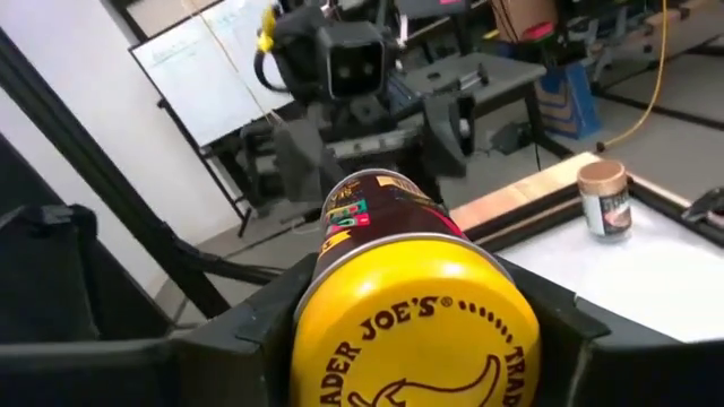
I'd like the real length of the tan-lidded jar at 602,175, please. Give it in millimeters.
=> approximately 117 mm
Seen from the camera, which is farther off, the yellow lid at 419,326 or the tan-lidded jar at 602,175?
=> the tan-lidded jar
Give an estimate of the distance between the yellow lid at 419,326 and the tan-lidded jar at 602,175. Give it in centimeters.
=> approximately 55 cm
